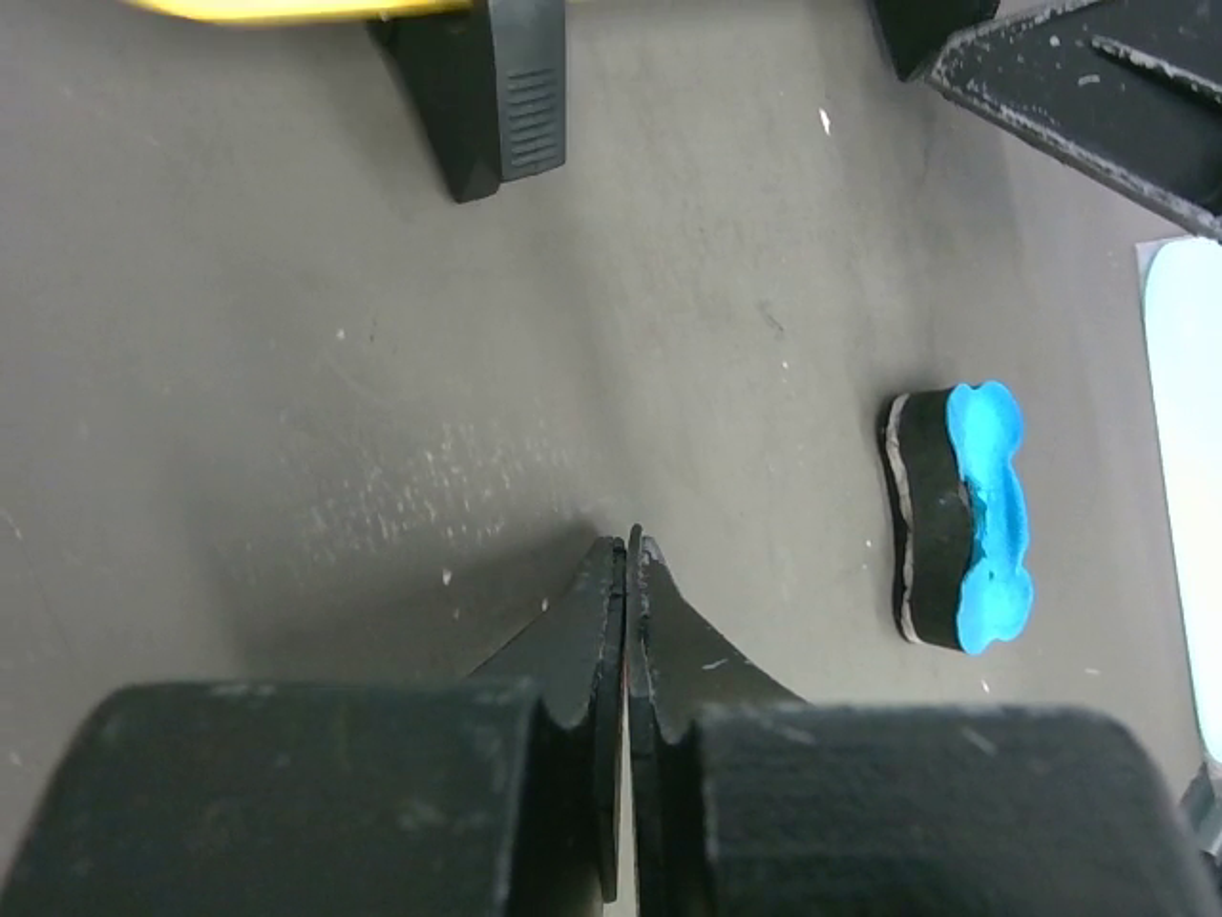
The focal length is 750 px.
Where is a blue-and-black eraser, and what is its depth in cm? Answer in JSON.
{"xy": [961, 516], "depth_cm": 20.1}
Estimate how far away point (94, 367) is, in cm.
10.5
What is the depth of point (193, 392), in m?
0.112
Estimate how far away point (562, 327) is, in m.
0.151
